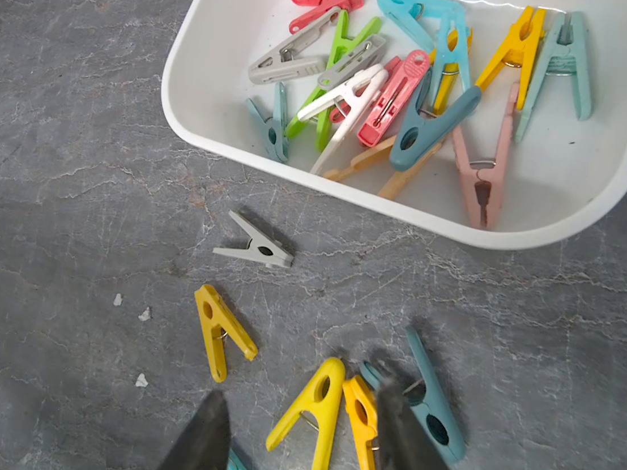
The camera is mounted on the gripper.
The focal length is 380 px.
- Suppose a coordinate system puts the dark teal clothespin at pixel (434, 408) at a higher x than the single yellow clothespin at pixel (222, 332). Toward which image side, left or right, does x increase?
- Right
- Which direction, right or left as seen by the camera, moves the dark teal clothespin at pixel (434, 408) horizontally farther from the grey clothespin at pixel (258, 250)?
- Right
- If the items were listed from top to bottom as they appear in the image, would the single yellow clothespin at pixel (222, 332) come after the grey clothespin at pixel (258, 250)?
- Yes
